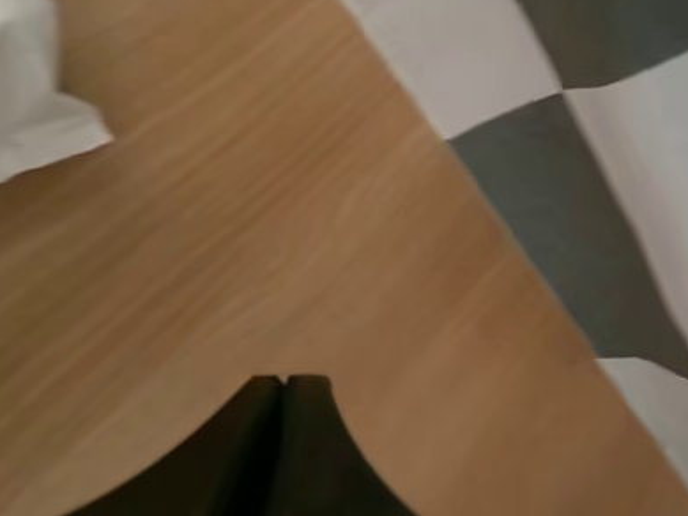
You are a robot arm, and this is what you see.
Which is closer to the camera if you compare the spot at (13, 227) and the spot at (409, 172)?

spot at (13, 227)

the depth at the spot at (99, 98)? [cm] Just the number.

27.3

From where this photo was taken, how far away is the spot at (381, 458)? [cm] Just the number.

32.3

